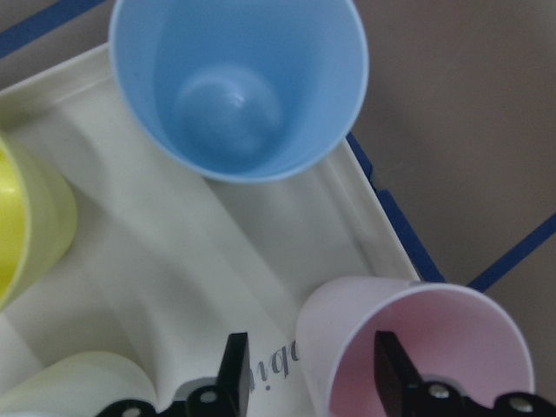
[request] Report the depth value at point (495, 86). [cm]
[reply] Approx. 23.7 cm.
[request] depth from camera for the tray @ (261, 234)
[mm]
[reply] Approx. 205 mm.
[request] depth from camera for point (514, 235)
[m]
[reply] Approx. 0.239 m.
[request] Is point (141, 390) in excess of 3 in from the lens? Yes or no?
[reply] Yes.
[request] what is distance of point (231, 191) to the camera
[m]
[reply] Approx. 0.201 m.
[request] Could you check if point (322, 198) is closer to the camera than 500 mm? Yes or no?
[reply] Yes.
